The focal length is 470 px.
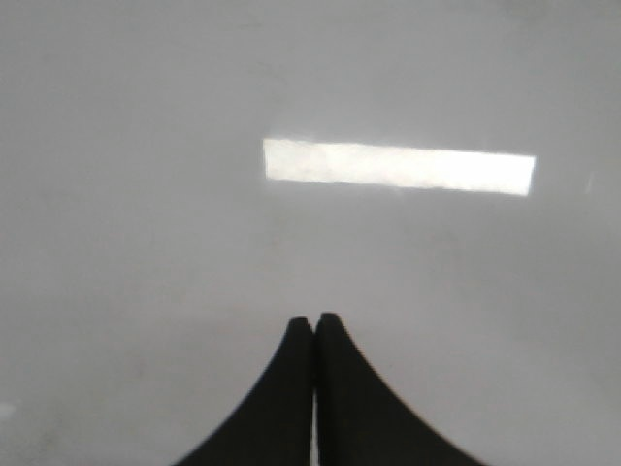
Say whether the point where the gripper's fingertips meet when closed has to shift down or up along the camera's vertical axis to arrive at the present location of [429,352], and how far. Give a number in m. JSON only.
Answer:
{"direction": "down", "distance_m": 0.021}

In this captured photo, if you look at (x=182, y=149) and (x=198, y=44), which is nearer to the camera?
(x=182, y=149)

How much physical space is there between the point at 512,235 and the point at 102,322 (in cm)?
18.1

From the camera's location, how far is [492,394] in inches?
7.33

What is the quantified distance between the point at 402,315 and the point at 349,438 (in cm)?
13.5

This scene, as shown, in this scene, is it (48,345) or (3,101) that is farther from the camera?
(3,101)

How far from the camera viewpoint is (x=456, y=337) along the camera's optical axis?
194mm

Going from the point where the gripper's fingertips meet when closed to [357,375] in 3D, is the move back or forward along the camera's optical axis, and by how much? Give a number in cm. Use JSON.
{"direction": "back", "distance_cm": 3.2}

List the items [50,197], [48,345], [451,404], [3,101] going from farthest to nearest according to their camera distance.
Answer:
[3,101] > [50,197] > [48,345] > [451,404]

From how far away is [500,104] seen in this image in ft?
0.746

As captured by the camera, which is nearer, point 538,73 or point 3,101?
point 538,73

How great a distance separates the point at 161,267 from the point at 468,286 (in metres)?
0.134

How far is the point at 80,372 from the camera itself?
0.200 metres

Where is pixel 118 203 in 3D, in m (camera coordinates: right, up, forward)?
(-0.093, 0.009, 0.226)

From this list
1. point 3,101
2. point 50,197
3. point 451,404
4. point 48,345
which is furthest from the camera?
point 3,101

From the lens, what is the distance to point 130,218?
0.732ft

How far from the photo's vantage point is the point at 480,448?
0.594ft

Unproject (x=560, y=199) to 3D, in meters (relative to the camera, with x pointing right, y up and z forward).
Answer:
(0.107, 0.010, 0.209)

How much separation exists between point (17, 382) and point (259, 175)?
0.444 ft

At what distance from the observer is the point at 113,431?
19.2 centimetres

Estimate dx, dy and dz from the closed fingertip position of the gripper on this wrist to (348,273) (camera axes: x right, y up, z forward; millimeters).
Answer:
(14, 10, 89)

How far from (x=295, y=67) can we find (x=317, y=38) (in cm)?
2.1

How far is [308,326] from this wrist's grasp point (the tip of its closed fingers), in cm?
1.4

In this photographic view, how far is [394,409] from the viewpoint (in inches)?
2.96

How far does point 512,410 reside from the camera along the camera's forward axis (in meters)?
0.184

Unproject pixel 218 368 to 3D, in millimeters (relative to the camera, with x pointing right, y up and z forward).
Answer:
(-40, -60, 197)

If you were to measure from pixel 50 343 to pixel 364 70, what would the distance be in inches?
7.56
